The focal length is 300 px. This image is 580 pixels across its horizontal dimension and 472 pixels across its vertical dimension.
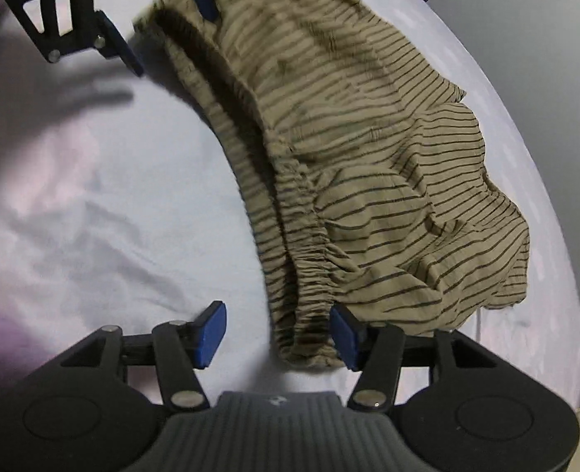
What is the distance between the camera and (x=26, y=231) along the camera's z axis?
122 millimetres

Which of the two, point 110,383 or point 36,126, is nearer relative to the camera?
point 110,383

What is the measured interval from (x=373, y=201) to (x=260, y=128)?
0.087 m

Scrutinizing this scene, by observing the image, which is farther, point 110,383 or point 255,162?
point 255,162

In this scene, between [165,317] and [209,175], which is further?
[209,175]

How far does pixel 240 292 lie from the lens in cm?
17.2

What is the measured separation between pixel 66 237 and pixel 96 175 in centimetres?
4.2

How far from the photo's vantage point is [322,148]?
195 mm

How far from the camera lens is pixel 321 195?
0.174 meters

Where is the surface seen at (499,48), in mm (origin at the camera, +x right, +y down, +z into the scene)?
(1208, -1068, 1189)

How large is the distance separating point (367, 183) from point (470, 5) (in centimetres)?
206.3

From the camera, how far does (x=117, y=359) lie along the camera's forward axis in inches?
2.59

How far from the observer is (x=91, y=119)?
0.158 metres

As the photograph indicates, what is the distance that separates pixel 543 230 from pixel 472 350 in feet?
2.445

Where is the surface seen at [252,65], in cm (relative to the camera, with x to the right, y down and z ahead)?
(-2.7, -12.6, 20.0)

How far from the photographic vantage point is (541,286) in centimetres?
44.1

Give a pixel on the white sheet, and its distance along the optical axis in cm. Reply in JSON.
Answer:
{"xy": [99, 214], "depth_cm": 14.9}

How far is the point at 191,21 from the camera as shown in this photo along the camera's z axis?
0.175 metres
